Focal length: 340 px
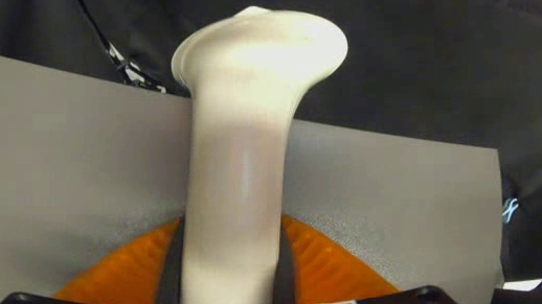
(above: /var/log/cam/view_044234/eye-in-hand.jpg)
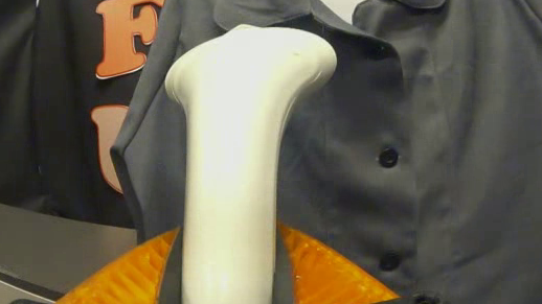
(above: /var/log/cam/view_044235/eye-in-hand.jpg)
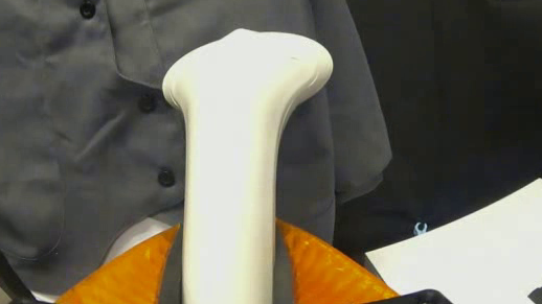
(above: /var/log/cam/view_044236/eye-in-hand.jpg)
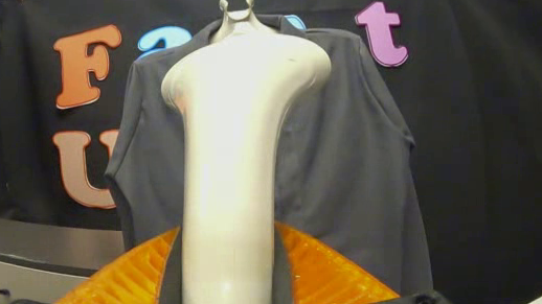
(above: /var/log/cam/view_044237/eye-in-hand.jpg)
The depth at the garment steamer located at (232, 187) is 126 mm.
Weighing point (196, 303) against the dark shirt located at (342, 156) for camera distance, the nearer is point (196, 303).
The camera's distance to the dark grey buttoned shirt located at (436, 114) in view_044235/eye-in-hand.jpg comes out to 255 mm.
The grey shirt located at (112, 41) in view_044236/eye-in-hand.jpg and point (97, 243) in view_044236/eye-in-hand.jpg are 235 mm apart.
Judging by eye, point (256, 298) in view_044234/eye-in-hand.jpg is 107 mm from the camera.
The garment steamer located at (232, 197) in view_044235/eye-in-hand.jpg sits 124 mm from the camera.
